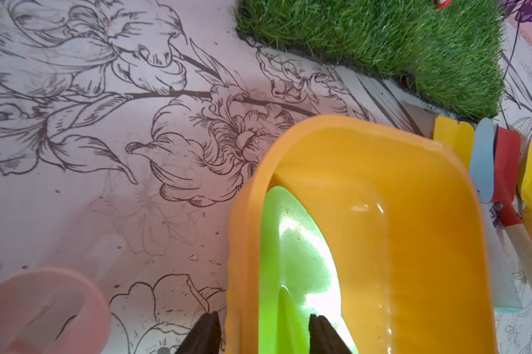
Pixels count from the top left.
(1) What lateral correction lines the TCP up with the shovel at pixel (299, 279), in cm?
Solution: right: 1.8 centimetres
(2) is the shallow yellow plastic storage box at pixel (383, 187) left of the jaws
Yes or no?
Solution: no
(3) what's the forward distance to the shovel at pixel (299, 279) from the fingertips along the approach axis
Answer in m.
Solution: 0.032 metres
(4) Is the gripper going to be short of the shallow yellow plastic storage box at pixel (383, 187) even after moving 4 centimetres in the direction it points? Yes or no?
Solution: yes
